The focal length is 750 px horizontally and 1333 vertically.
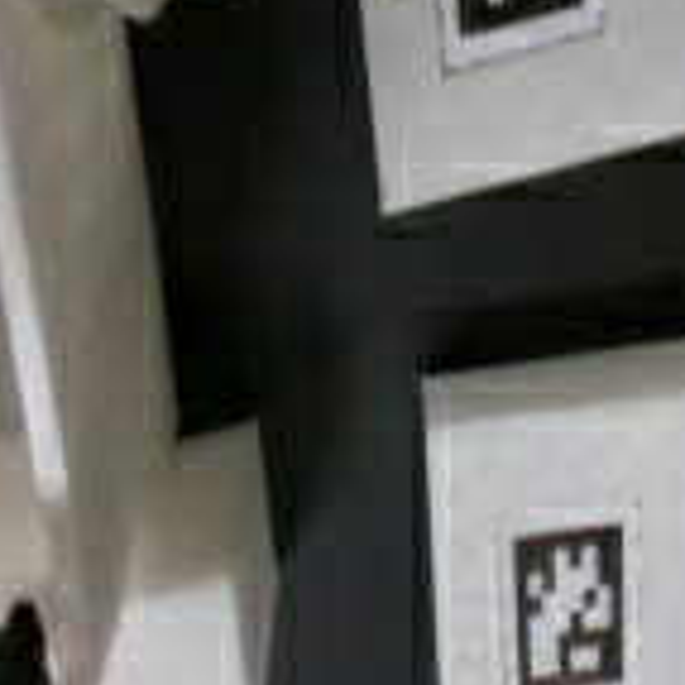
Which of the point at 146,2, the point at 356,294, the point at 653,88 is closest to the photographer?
the point at 146,2

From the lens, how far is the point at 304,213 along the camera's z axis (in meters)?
0.140

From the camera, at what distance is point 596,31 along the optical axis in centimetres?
11.8

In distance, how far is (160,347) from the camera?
14.3 centimetres

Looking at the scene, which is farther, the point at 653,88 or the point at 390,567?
the point at 390,567

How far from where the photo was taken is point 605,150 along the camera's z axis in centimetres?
12.2

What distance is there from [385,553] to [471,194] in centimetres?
4.6

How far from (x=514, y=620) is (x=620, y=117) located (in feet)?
0.183

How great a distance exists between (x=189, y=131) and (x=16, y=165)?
4.5cm

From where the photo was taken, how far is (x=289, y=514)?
15.4cm

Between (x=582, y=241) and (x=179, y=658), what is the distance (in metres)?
0.082

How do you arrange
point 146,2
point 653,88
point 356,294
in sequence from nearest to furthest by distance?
1. point 146,2
2. point 653,88
3. point 356,294

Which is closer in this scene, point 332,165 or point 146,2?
point 146,2

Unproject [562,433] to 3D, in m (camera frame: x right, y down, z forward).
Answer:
(0.039, 0.009, 0.133)

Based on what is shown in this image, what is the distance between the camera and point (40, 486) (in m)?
0.102

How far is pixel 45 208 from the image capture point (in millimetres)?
101

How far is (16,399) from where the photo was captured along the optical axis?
151 mm

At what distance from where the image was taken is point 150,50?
0.134 metres

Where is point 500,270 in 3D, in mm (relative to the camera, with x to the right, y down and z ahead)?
(30, -8, 140)

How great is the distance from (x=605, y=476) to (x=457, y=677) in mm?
35

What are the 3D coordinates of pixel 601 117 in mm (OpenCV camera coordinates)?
(42, -21, 120)
